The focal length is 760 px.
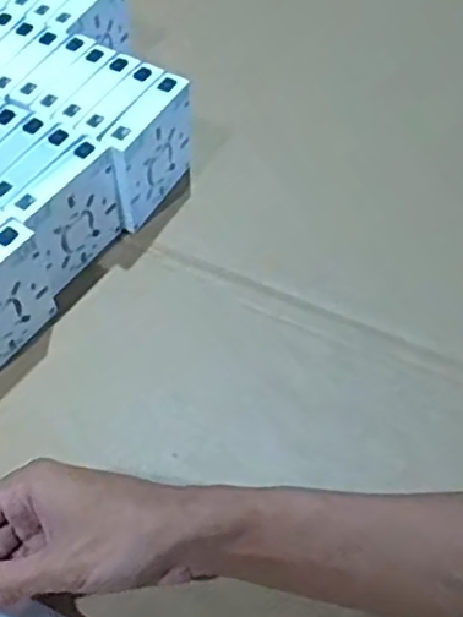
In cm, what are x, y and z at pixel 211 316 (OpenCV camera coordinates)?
(-1.5, 0.6, 54.6)

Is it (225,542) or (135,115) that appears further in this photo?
(135,115)

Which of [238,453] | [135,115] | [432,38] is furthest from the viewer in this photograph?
[432,38]

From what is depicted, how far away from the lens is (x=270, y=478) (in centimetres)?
47.2

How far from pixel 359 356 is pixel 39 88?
29.9 cm

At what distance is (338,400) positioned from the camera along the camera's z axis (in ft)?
1.665

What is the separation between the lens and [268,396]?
0.511 m

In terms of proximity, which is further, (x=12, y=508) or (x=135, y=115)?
(x=135, y=115)

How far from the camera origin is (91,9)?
2.014 feet

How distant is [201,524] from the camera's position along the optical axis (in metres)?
0.369

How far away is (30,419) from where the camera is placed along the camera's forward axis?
1.617 ft

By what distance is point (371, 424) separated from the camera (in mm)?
497

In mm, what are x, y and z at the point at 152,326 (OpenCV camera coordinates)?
(-56, 13, 540)

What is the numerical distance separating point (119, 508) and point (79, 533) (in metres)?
0.022

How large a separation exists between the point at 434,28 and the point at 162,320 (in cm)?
61.7

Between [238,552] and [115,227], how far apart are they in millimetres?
286

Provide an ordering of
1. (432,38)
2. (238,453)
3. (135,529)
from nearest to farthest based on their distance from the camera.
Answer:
(135,529) < (238,453) < (432,38)

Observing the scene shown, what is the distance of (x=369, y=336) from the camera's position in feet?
1.755

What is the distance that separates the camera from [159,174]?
0.584 m

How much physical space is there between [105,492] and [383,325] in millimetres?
253

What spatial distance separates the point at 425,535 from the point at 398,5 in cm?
76.1

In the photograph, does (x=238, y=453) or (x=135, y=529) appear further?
(x=238, y=453)

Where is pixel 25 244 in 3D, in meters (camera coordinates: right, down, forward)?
(-0.130, -0.041, 0.475)
